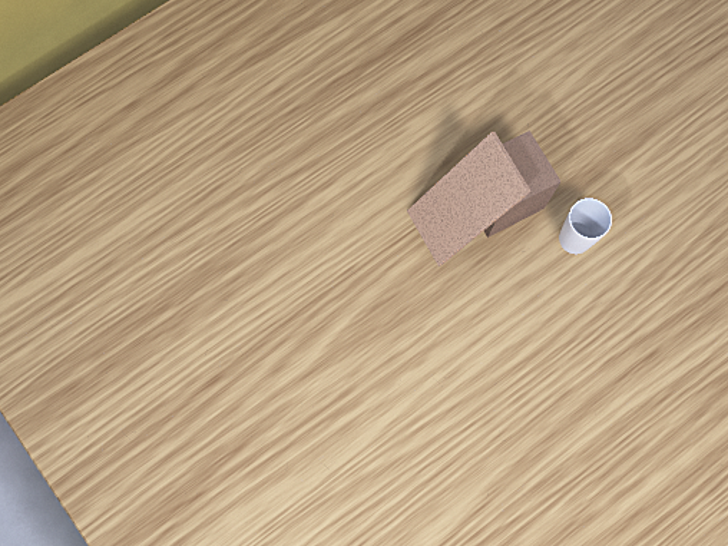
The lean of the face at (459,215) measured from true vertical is 35 deg.
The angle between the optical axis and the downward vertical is 16 deg.
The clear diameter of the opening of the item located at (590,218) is 1.8 in.
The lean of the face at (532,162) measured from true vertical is 90 deg.
